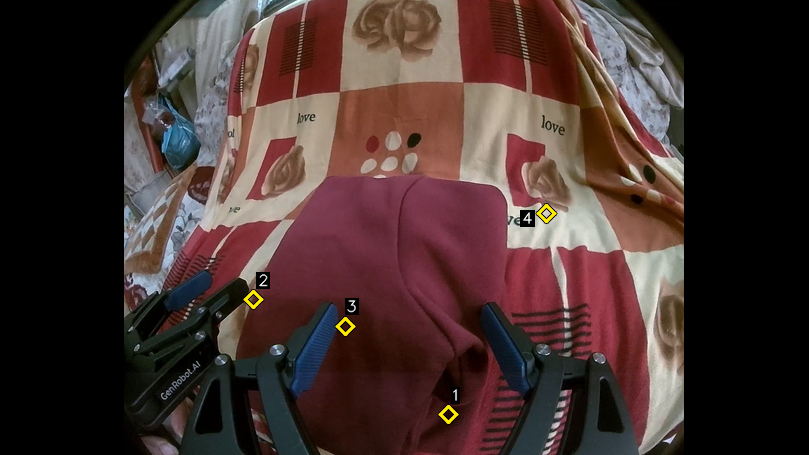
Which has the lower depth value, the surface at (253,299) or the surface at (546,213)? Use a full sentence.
Of the two, the surface at (253,299) and the surface at (546,213), the one nearest the camera is the surface at (253,299).

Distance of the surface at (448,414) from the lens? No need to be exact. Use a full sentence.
Measured from the camera, the surface at (448,414) is 10 centimetres away.

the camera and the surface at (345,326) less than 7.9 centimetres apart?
no

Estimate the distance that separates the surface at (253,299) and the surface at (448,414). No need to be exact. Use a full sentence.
The real-world distance between the surface at (253,299) and the surface at (448,414) is approximately 17 centimetres.

